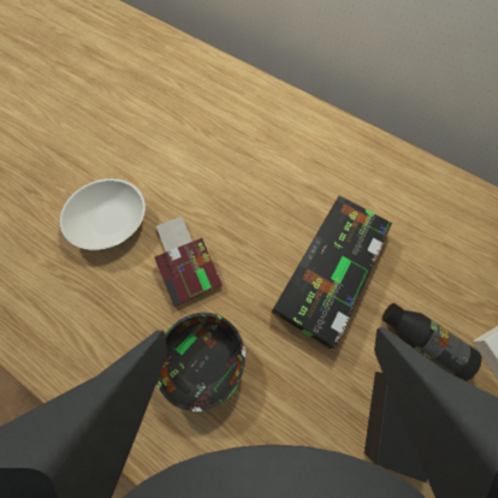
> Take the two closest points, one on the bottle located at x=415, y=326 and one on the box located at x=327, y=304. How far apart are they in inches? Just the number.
1.7
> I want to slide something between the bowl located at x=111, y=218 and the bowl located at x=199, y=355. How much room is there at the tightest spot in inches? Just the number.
5.7
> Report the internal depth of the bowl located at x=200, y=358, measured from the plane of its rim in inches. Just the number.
1.3
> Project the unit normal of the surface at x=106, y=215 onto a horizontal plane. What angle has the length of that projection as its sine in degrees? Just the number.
0
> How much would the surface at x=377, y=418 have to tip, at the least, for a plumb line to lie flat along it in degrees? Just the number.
1
